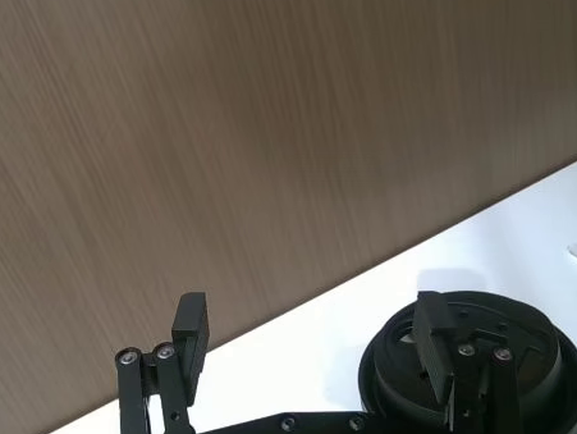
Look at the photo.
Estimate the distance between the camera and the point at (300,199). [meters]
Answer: 0.412
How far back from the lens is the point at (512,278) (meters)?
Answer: 0.396
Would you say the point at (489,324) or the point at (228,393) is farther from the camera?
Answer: point at (228,393)
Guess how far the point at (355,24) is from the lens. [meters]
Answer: 0.382
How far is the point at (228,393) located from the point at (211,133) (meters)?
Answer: 0.191
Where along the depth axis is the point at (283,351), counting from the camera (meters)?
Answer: 0.397
